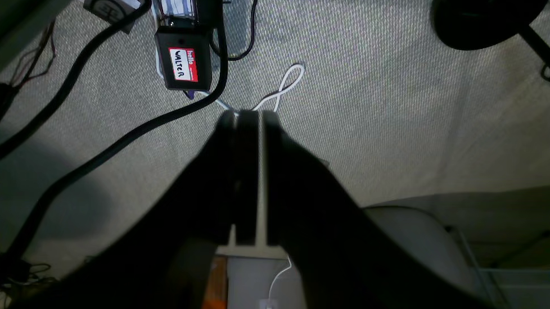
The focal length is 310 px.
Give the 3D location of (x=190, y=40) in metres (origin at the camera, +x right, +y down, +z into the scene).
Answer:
(-0.159, -0.213, 0.570)

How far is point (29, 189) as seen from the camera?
3.294ft

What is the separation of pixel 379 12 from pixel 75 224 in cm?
127.2

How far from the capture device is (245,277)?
157.0 cm

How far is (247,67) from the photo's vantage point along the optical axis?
0.715m

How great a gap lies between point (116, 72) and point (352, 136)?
643 millimetres

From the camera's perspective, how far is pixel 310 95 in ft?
2.574

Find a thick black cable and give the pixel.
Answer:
[119,144]

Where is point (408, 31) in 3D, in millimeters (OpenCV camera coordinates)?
(282, -261, 679)

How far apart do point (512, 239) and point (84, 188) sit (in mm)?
1813

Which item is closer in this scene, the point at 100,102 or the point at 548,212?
the point at 100,102

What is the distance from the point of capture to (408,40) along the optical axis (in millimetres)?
695

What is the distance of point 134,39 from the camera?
652 millimetres

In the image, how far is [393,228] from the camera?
1.176 m

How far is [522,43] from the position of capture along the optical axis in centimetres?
72.0

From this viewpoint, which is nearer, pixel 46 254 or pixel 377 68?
pixel 377 68

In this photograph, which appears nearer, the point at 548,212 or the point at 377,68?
the point at 377,68

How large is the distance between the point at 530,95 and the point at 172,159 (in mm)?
994
